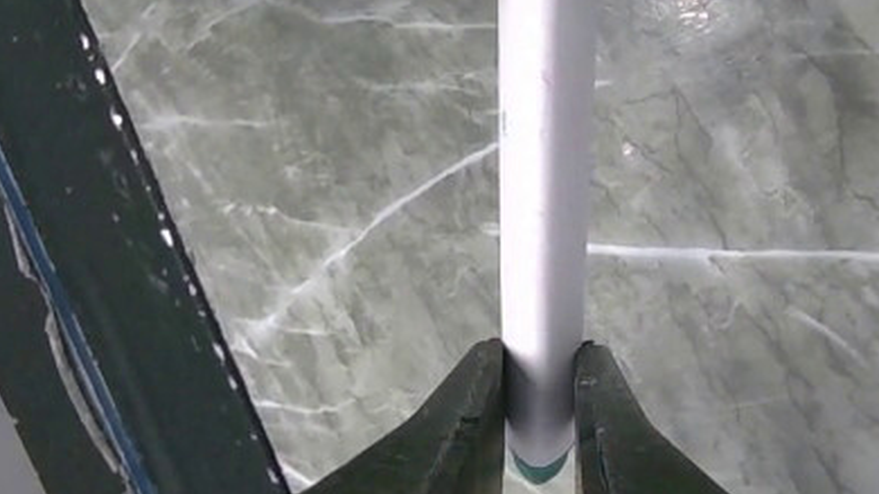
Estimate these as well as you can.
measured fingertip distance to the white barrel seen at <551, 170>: 4.0 centimetres
